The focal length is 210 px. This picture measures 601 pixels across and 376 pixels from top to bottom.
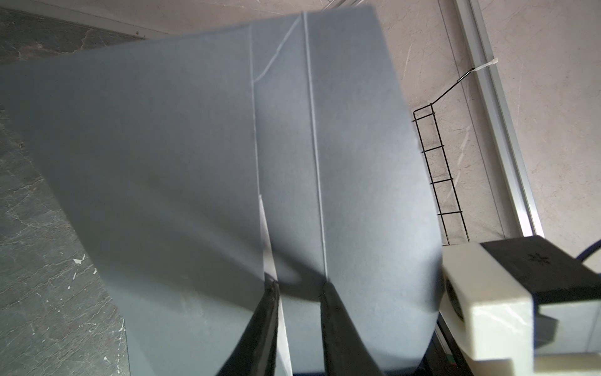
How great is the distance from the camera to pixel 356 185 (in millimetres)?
78

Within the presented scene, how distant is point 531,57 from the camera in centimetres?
38.3

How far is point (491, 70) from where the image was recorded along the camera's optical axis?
0.40m

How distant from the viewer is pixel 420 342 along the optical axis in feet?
0.34

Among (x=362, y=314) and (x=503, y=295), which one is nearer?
(x=503, y=295)

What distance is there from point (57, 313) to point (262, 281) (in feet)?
1.15

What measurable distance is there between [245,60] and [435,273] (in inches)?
4.29

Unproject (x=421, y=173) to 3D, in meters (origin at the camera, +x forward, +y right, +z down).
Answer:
(0.077, 0.044, -0.002)

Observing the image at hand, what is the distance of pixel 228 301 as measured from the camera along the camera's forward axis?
0.333 ft

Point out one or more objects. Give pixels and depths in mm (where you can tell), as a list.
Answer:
- envelope (162, 146)
- letter paper (265, 234): 89 mm

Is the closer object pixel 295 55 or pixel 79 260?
pixel 295 55

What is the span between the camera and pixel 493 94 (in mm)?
407

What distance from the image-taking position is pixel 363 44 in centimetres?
6.5

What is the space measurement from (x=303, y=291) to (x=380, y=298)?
0.04 m

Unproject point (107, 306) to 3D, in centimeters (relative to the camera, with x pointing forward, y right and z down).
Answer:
(29.6, -27.1, 16.7)

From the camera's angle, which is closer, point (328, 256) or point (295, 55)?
point (295, 55)

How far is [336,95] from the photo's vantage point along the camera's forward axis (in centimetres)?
6.9

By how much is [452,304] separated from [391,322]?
1.10 inches
